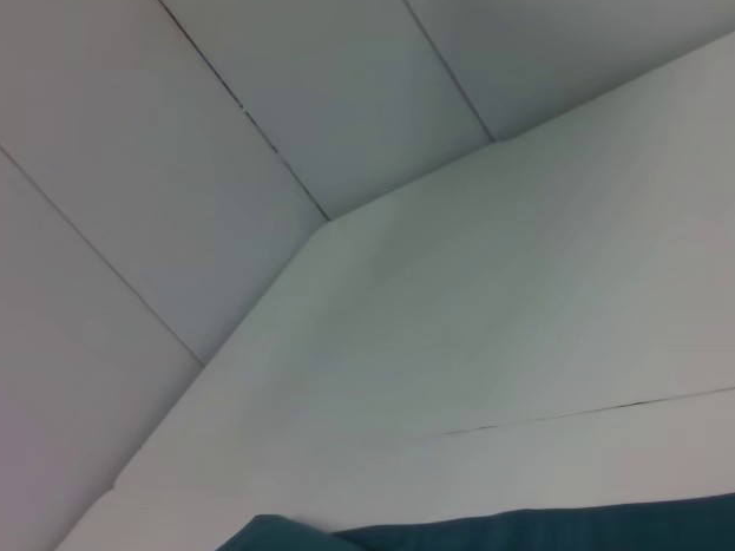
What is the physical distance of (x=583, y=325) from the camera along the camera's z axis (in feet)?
1.733

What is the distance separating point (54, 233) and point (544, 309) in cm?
67.8

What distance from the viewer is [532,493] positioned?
424 mm

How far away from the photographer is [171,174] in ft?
3.591

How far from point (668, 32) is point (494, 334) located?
46.8cm

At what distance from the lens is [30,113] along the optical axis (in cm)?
96.0

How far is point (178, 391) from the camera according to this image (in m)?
1.040

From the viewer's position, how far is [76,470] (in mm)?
916

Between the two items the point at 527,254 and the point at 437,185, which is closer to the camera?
the point at 527,254

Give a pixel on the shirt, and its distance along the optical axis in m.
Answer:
(519,535), 0.405 m

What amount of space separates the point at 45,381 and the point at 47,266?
0.491 ft

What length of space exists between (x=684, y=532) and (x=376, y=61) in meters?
0.813

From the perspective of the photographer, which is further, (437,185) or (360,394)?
(437,185)

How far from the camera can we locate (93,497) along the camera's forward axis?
923 mm

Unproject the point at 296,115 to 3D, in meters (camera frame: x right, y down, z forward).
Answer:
(-0.113, -0.256, 1.147)

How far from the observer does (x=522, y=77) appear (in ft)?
3.074

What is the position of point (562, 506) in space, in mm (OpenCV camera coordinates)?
(109, 130, 401)

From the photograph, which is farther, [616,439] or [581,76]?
[581,76]
